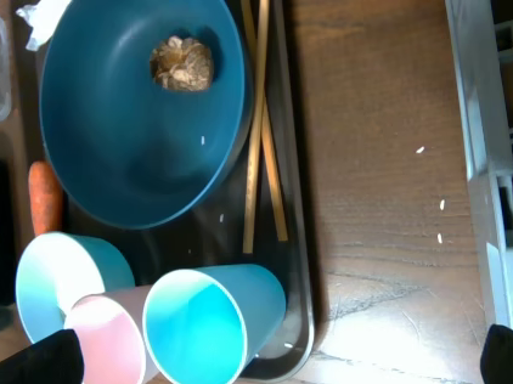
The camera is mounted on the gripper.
> In terms of horizontal position, is the gripper to the right of the small pink-lined cup?
Yes
> Which direction, right or left, takes the gripper closer to the blue plate @ <144, 141>?
left
> As seen in the frame, should the blue plate @ <144, 141> be carried up or down to reach the small pink-lined cup?
down
